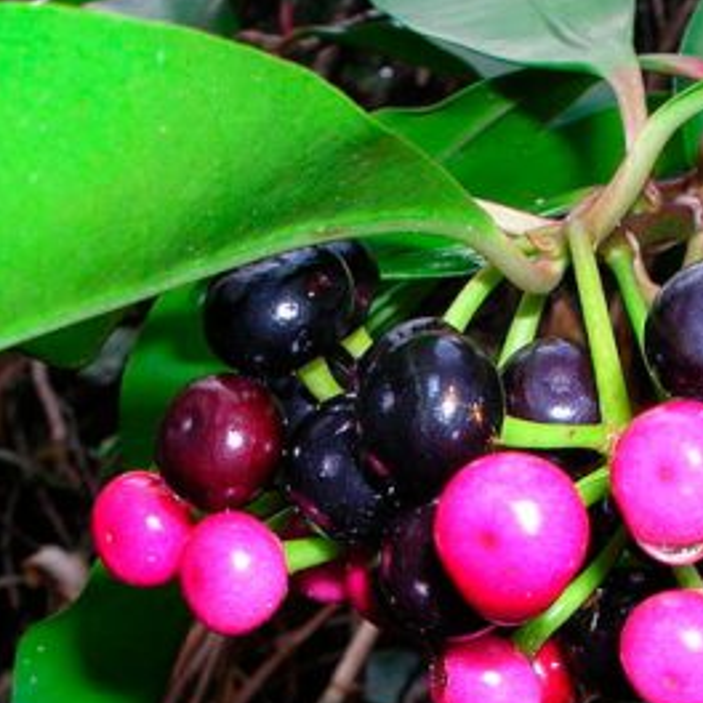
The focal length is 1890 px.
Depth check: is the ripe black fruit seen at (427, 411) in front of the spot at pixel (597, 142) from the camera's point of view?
Yes.
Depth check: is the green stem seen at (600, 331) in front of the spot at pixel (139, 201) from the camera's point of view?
No.
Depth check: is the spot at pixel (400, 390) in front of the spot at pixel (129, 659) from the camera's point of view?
Yes.
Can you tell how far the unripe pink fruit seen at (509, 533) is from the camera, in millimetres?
90 mm.
